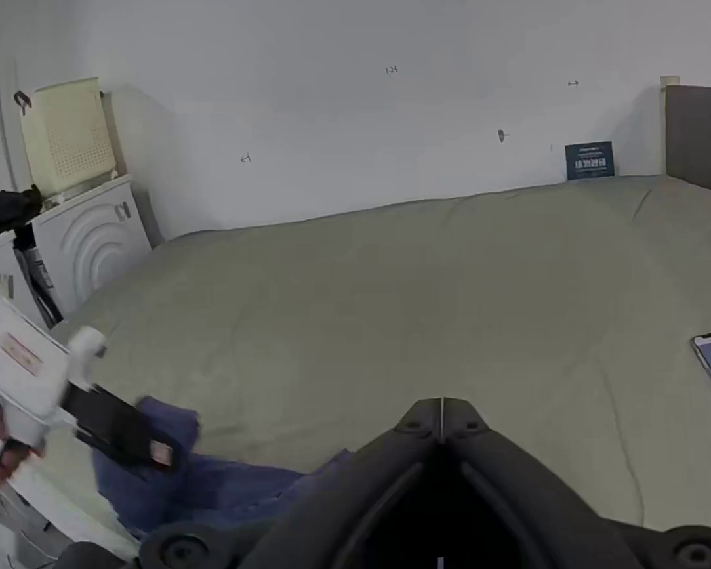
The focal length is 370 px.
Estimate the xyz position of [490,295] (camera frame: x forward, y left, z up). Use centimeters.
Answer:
(60.7, -22.8, -2.2)

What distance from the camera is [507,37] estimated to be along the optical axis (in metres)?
0.946

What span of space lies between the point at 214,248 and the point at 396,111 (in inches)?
31.24

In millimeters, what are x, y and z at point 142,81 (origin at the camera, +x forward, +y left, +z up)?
(1368, 1018, 845)

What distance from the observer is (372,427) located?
0.436 metres

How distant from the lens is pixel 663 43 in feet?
2.513

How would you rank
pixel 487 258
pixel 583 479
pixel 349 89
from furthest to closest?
1. pixel 349 89
2. pixel 487 258
3. pixel 583 479

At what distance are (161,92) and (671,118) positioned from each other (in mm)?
1972

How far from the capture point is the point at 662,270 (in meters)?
0.490

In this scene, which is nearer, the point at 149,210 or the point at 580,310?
the point at 580,310

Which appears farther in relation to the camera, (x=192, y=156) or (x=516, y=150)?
(x=192, y=156)

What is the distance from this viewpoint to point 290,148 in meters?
1.338

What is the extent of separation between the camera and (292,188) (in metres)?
1.411

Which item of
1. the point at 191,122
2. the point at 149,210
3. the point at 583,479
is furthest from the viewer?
the point at 149,210

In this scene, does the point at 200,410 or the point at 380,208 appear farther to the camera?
the point at 380,208

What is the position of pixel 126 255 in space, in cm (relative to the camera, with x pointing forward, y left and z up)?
(147.0, 101.4, 9.3)

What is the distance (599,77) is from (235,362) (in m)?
1.313

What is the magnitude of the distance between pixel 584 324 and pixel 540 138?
873 mm

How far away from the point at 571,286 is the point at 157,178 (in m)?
1.724

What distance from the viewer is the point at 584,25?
33.21 inches

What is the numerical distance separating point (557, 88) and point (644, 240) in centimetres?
69.2

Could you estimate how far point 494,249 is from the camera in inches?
29.71

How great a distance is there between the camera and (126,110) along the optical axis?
145.9 cm
